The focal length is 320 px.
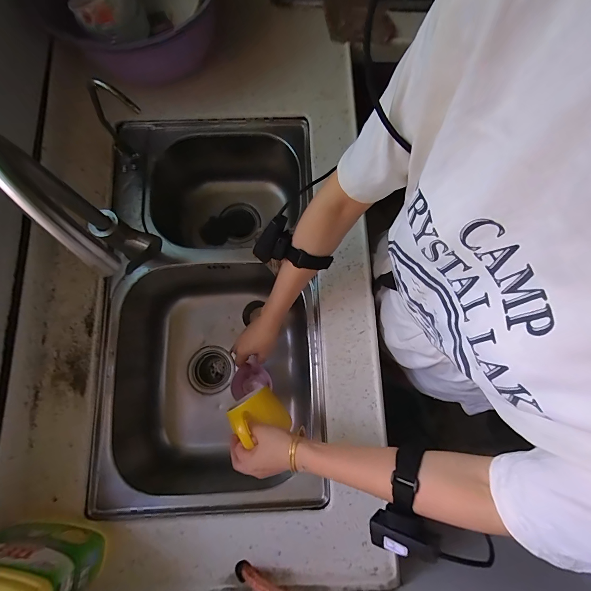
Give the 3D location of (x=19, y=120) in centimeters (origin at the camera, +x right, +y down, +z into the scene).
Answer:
(-59.2, -37.4, 67.7)

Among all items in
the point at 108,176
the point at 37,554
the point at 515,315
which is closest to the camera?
the point at 515,315

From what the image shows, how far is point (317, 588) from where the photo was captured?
464mm

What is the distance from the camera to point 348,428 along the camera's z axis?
53.0cm

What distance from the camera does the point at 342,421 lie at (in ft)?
1.746

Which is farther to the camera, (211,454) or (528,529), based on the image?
(211,454)

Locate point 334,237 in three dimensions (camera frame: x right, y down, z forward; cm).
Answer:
(5.3, -8.0, 43.7)

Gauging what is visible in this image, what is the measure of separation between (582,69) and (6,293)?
0.721 m

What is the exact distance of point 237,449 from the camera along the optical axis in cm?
46.4

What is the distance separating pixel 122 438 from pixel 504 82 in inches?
28.69

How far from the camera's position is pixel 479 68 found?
20.2cm

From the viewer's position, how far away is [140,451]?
0.602 m

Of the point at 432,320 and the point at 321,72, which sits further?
the point at 321,72

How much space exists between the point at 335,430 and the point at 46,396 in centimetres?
48.4

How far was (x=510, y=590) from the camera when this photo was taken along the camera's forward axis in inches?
17.69

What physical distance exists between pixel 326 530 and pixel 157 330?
1.651 ft

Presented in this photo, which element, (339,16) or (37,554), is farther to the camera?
(339,16)

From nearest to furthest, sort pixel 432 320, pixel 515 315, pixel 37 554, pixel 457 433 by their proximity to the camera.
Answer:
pixel 515 315 → pixel 432 320 → pixel 37 554 → pixel 457 433

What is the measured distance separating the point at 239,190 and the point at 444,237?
620 mm

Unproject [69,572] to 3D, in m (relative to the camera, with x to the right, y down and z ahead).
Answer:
(-0.265, 0.325, 0.371)

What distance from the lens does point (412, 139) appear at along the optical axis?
0.903 ft

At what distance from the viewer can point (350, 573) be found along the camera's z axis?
47.7 centimetres

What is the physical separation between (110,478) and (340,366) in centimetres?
43.3
